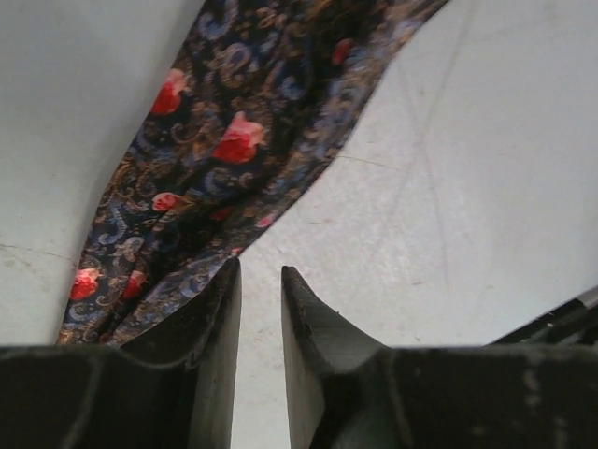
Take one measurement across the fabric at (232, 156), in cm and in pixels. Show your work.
Physical size ≈ 6.6 cm
Edges: (156, 101), (294, 201)
Size in pixels = √((294 - 156)² + (201 - 101)²) = 170 px
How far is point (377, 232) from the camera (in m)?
0.20
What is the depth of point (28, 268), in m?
0.16
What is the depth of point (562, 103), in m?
0.19
